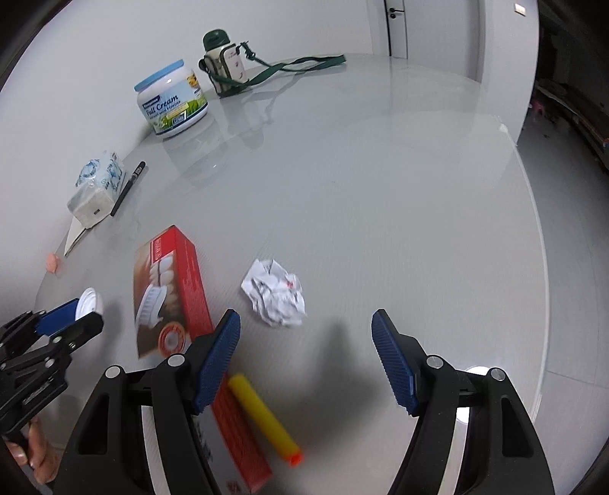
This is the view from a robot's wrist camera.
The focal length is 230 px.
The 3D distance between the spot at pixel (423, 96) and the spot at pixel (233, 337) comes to 47.0 centimetres.
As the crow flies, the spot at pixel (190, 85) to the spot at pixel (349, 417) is 56.6 centimetres.
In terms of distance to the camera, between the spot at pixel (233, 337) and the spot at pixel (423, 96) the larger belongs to the spot at pixel (423, 96).
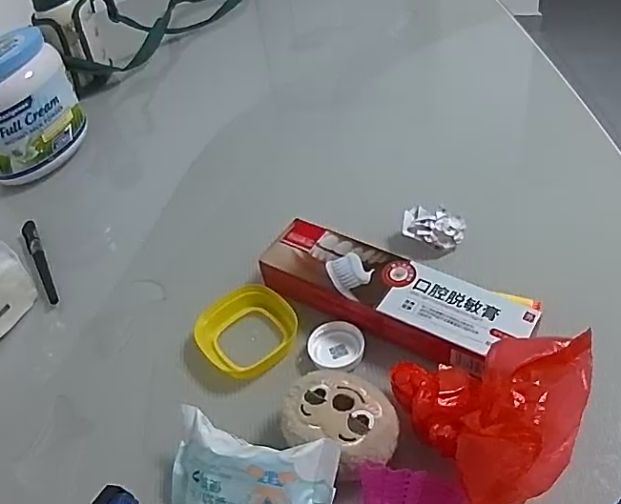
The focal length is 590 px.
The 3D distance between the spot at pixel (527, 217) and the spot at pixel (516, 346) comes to 21.9 centimetres.
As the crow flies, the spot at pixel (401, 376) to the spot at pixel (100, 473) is 22.6 centimetres.
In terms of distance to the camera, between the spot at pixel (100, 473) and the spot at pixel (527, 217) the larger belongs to the spot at pixel (527, 217).
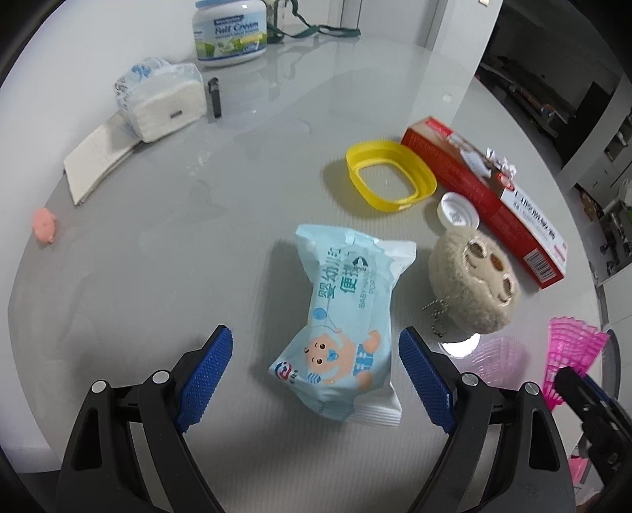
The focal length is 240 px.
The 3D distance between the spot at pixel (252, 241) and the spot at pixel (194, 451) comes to 15.0 centimetres.
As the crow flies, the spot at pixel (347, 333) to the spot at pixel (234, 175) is 16.0 centimetres.
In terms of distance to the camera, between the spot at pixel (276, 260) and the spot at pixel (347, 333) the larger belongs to the spot at pixel (276, 260).
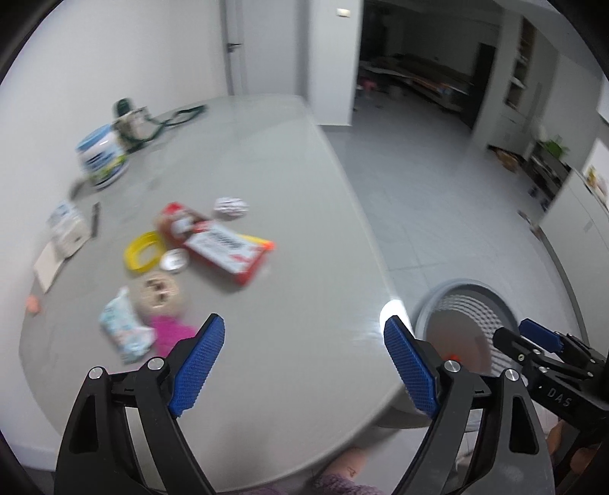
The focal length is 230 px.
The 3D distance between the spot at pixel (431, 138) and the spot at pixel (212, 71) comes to 253.3 centimetres.
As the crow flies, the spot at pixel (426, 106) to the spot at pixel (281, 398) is 481.2 centimetres.
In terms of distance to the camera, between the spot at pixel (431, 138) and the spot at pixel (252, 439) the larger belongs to the spot at pixel (431, 138).
